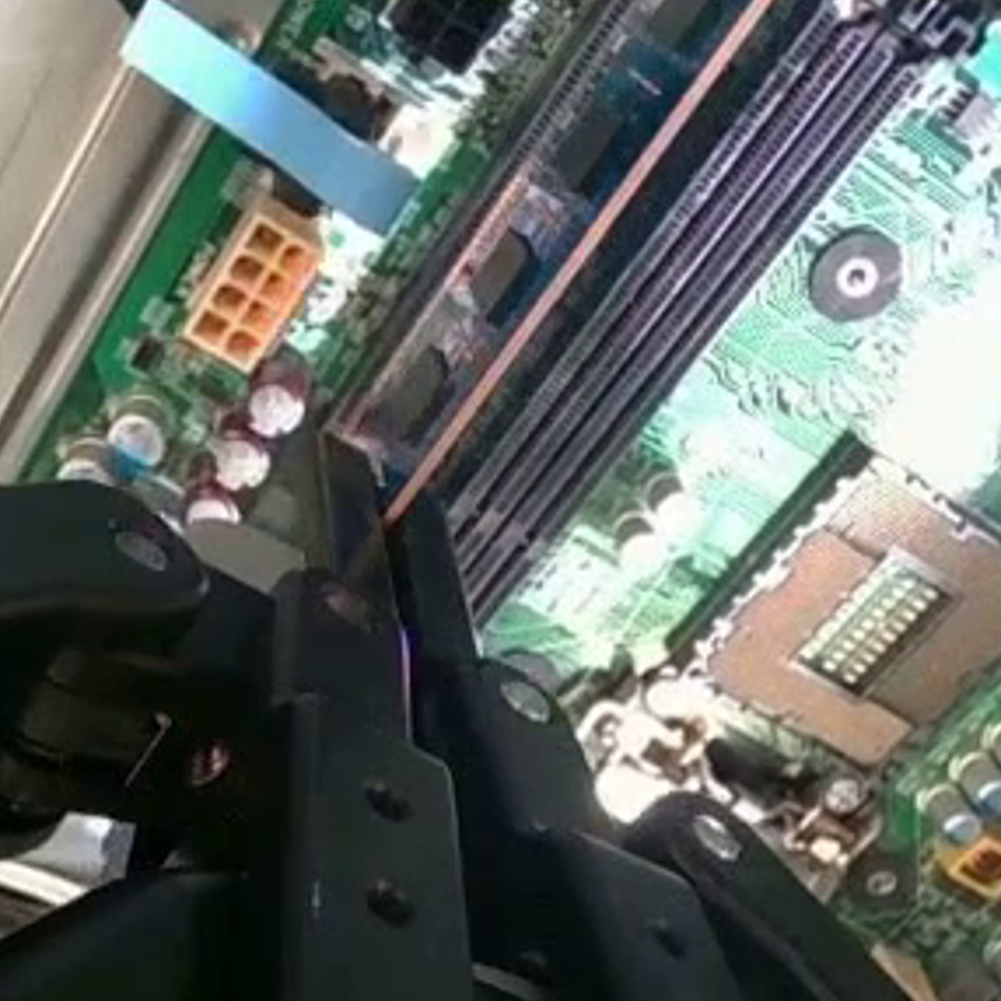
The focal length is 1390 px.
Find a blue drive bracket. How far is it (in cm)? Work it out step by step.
Pixel: (355, 176)
Edges: (134, 22), (400, 209)
Size in pixels = √((400 − 134)² + (209 − 22)²) = 325 px
Real size ≈ 3.6 cm
Distance = focal length × real size ÷ size in pixels = 1390 × 3.6 ÷ 325 = 15.4 cm
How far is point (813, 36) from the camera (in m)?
0.158
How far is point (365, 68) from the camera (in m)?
0.163
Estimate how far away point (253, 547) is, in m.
0.133
